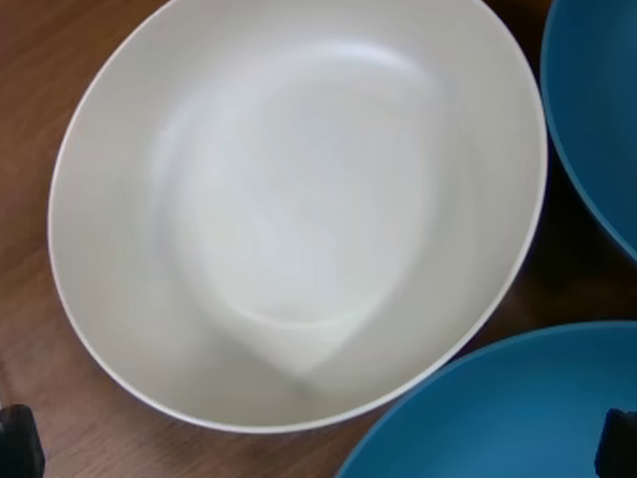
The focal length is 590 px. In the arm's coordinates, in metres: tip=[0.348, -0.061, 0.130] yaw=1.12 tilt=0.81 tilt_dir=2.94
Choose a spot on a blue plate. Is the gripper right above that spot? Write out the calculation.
Blue plate: at (470, 473)
Going straight down, the gripper lands at: (414, 436)
Error right in the image ≈ 0.016 m
Error up in the image ≈ -0.013 m
Image right, in the arm's axes = (cos(yaw), sin(yaw)) = (cos(1.12), sin(1.12)) = (0.436, 0.900)
Image up, in the arm's axes = (-sin(yaw), cos(yaw)) = (-0.900, 0.436)
Move = error right × image right + error up × image up = 0.016 × (0.436, 0.900) + (-0.013) × (-0.900, 0.436) = (0.019, 0.009) m
Goal = tip + move = (0.348, -0.061) + (0.019, 0.009) = (0.367, -0.052) m
Length of the move = √(0.019² + 0.009²) = 0.021 m
Lined up (within 0.02 m)? 0.021 ≥ 0.02, so no
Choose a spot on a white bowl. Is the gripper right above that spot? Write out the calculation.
White bowl: at (301, 164)
Going straight down, the gripper lands at: (414, 436)
Error right in the image ≈ -0.054 m
Error up in the image ≈ 0.121 m
Image right, in the arm's axes = (cos(yaw), sin(yaw)) = (cos(1.12), sin(1.12)) = (0.436, 0.900)
Image up, in the arm's axes = (-sin(yaw), cos(yaw)) = (-0.900, 0.436)
Move = error right × image right + error up × image up = -0.054 × (0.436, 0.900) + 0.121 × (-0.900, 0.436) = (-0.132, 0.004) m
Goal = tip + move = (0.348, -0.061) + (-0.132, 0.004) = (0.216, -0.057) m
Length of the move = √((-0.132)² + 0.004²) = 0.132 m
Lined up (within 0.02 m)? 0.132 ≥ 0.02, so no
